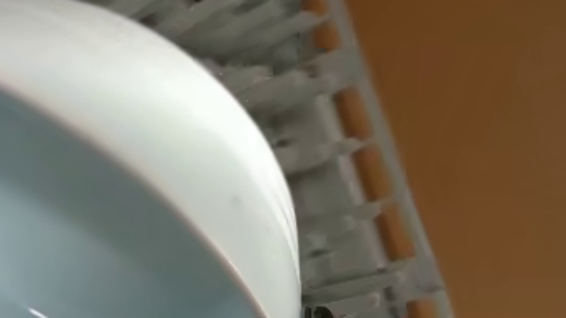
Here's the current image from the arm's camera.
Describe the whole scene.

A pale, glossy, rounded dish that looks like a bowl fills the left side of the view, close to the camera. Behind it is a light grey or white rack with slats and prongs, slightly blurred. A plain orange-brown surface fills the right side.

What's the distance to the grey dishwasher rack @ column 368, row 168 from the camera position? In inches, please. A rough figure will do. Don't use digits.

nineteen inches

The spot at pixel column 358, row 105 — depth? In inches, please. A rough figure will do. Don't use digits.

nineteen inches

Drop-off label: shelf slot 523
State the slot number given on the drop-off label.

The drop-off label gives slot 523.

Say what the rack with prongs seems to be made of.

Plastic, by the look of it.

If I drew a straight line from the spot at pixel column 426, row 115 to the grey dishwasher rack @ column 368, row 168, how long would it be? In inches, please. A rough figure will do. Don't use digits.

six inches

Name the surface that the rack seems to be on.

A plain orange-brown surface.

